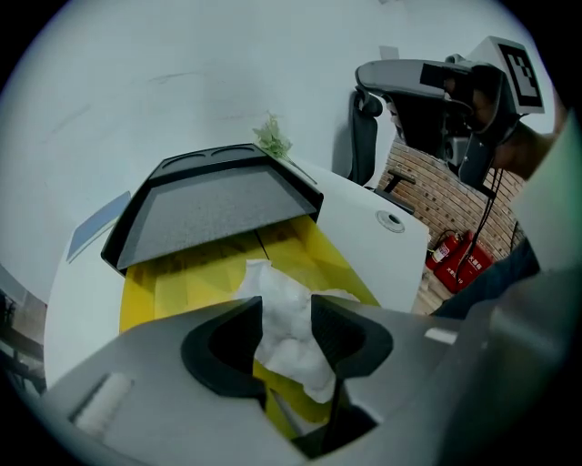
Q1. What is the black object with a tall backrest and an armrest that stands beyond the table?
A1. It is an office chair.

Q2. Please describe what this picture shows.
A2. The picture shows a gripper's view of a white table bearing an open yellow container with a dark lid and crumpled white material, while a person's hand holds another device at the right.

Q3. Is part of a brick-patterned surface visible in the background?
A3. Yes, it is.

Q4. whether pixel (305, 131) is farther from the viewer than pixel (362, 155)
Reply YES or NO.
A4. NO.

